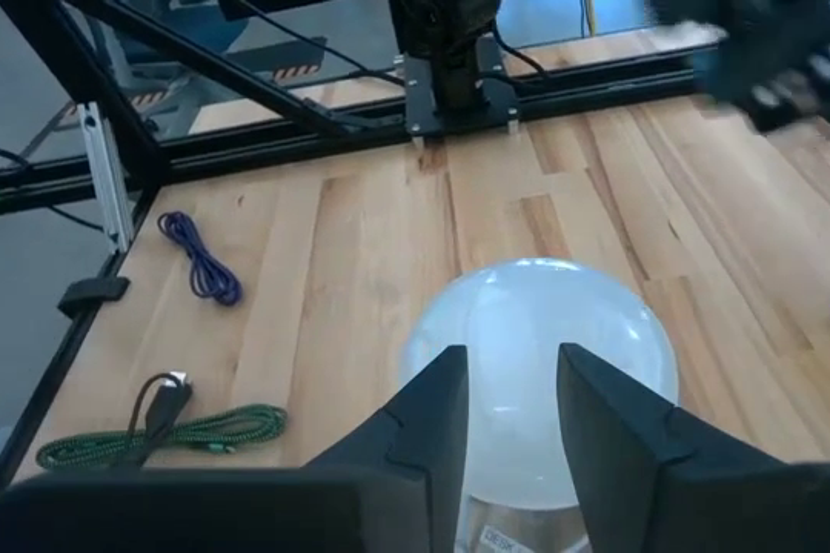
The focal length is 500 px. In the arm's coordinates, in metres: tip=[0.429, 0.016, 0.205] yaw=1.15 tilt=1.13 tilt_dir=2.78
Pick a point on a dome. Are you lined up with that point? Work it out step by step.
Dome: pixel (541, 369)
Where the gripper would land if lowered straight down: (526, 453)
Error right in the image ≈ 0.007 m
Error up in the image ≈ 0.027 m
Image right, in the arm's axes = (cos(yaw), sin(yaw)) = (cos(1.15), sin(1.15)) = (0.408, 0.913)
Image up, in the arm's axes = (-sin(yaw), cos(yaw)) = (-0.913, 0.408)
Move = error right · image right + error up · image up = 0.007 · (0.408, 0.913) + 0.027 · (-0.913, 0.408) = (-0.022, 0.017) m
Target = tip + move = (0.429, 0.016) + (-0.022, 0.017) = (0.407, 0.033) m
Length of the move = √((-0.022)² + 0.017²) = 0.028 m
Lined up (within 0.02 m)? 0.028 ≥ 0.02, so no
